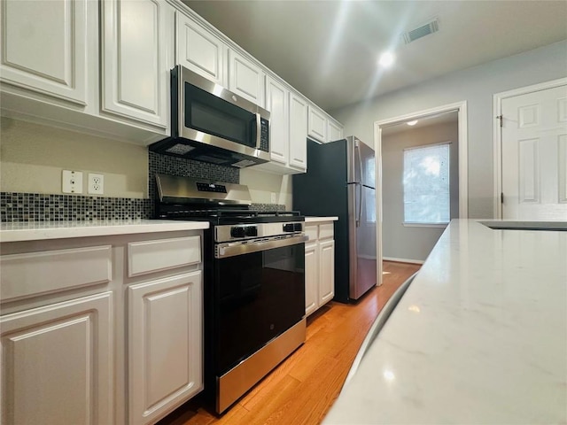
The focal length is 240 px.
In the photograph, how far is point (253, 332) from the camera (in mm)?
1334

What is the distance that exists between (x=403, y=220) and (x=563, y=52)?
2.86 meters

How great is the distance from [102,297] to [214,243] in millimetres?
466

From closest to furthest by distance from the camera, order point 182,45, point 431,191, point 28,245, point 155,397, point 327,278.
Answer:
point 28,245
point 155,397
point 182,45
point 327,278
point 431,191

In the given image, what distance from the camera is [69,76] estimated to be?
3.41 ft

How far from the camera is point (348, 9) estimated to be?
1.78 metres

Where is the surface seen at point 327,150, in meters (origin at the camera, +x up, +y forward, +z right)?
(0.67, 2.59, 0.47)

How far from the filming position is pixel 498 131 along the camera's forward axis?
2.38 metres

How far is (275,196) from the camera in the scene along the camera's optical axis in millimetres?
2605

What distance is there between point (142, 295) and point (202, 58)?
4.65 feet

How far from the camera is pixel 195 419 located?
1.15m

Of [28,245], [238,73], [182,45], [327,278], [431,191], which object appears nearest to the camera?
[28,245]

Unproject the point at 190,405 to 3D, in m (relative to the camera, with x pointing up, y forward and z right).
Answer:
(-0.99, 1.23, -0.47)

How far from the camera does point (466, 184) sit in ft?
8.30

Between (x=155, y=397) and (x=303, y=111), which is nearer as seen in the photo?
(x=155, y=397)

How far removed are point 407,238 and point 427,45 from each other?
10.4 feet

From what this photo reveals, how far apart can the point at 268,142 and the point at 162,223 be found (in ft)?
3.69

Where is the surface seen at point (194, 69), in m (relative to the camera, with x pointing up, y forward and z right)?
(0.88, 1.49, -0.55)

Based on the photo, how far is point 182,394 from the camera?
43.2 inches

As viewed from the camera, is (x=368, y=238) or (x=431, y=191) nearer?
(x=368, y=238)

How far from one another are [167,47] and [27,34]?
60 centimetres

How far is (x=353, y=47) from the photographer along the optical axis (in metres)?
2.18

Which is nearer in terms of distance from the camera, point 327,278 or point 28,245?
point 28,245
